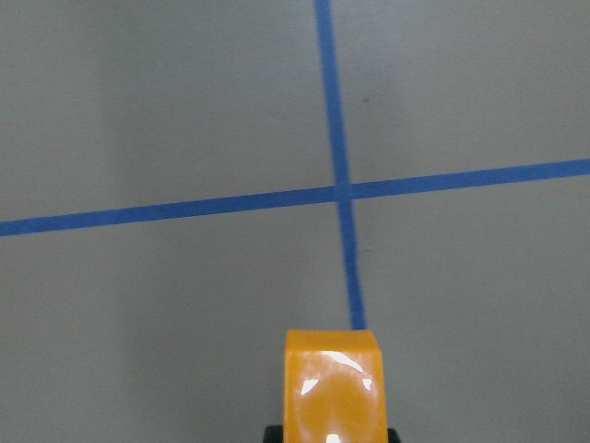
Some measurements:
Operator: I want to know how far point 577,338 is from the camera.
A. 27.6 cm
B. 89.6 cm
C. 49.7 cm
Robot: A
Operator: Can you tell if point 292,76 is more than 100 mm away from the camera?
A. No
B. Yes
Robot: B
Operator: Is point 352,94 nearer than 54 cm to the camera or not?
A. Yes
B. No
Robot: A
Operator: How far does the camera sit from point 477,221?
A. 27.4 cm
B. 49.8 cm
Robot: A
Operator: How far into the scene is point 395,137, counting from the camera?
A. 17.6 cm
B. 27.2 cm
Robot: B
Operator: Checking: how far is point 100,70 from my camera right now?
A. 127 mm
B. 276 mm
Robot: B
